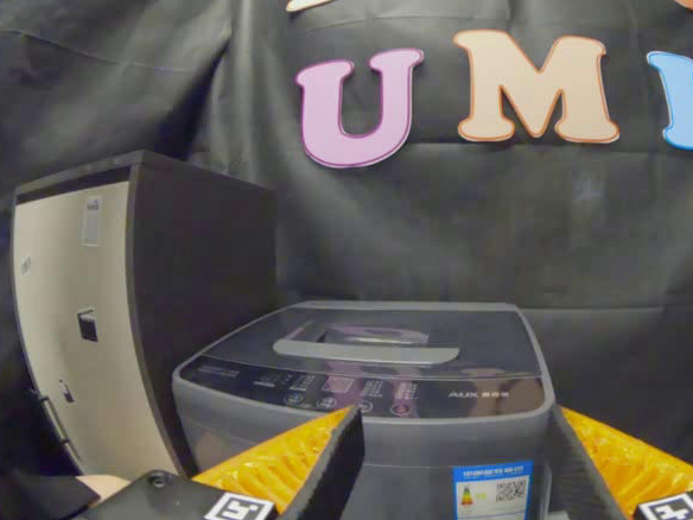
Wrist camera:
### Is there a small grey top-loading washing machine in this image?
yes

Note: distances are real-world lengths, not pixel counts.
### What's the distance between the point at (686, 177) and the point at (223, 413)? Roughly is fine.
93cm

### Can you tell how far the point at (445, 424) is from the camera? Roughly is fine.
26cm

